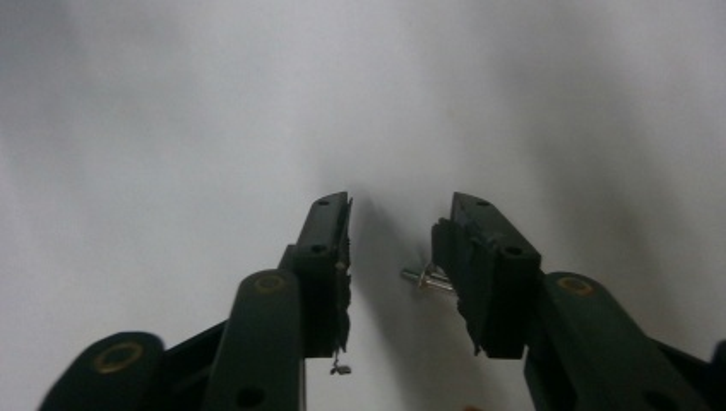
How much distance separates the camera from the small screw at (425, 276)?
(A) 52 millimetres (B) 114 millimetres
B
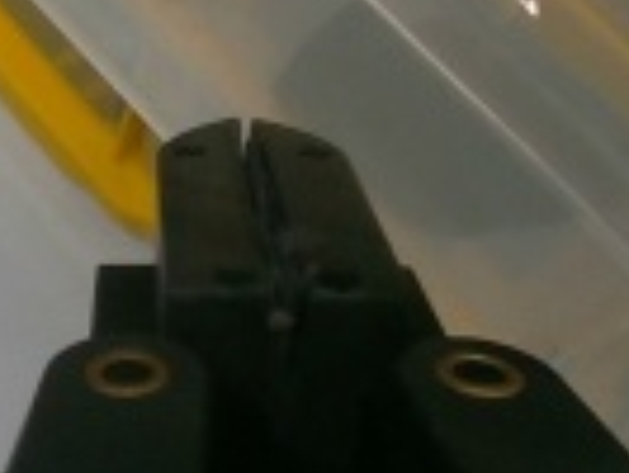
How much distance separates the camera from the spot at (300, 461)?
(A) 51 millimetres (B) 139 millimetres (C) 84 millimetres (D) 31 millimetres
C
